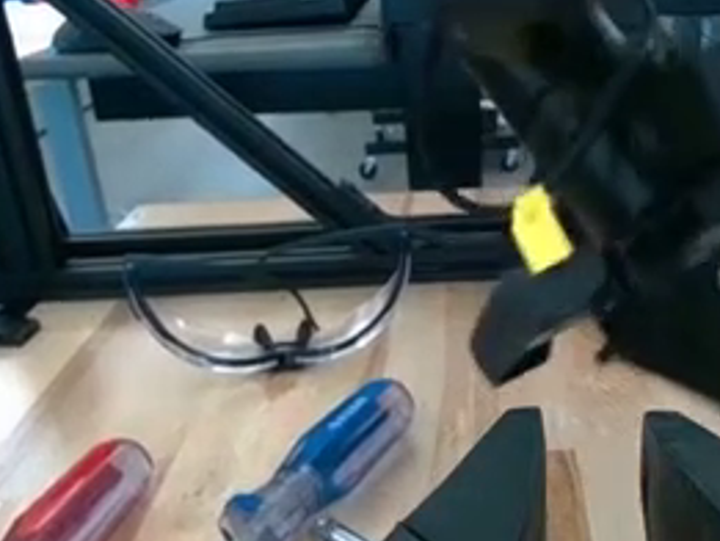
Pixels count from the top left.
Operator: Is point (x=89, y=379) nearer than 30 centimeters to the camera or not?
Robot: No.
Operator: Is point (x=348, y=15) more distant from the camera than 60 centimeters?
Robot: Yes.
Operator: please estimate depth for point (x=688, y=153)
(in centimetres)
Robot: 28.9
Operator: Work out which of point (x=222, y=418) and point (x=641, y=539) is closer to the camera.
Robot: point (x=641, y=539)
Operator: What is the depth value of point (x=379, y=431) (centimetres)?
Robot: 38.1
